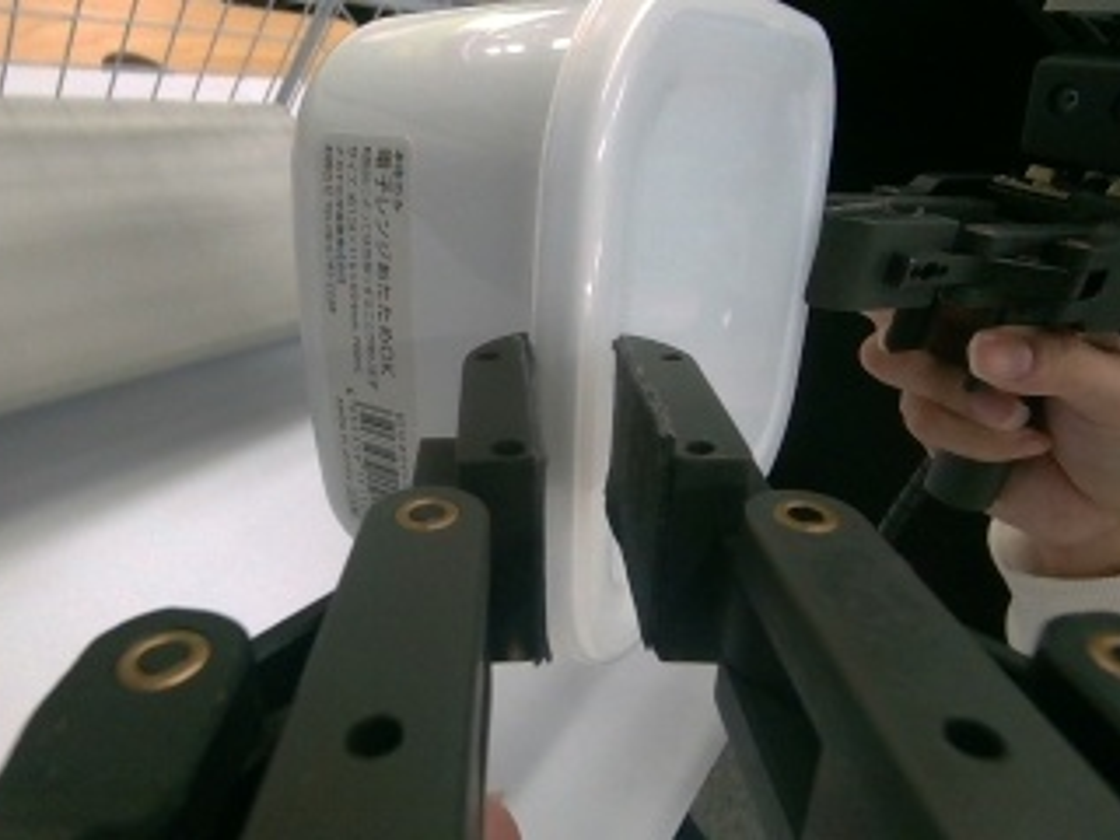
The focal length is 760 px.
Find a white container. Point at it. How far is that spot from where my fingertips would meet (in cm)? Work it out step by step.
Where the fingertips would meet: at (555, 387), depth ≈ 10.8 cm
White container: at (561, 152), depth ≈ 11.9 cm
Forward = object depth − fingertip depth = 11.9 − 10.8 = 1.1 cm
Right of the fingertips ≈ 0.2 cm
Down from the fingertips ≈ -3.7 cm
Total distance = √(forward² + right² + down²) = √(1.1² + 0.2² + (-3.7)²) = 3.9 cm
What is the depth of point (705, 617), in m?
0.09
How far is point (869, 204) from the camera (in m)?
0.22
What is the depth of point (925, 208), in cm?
22.6
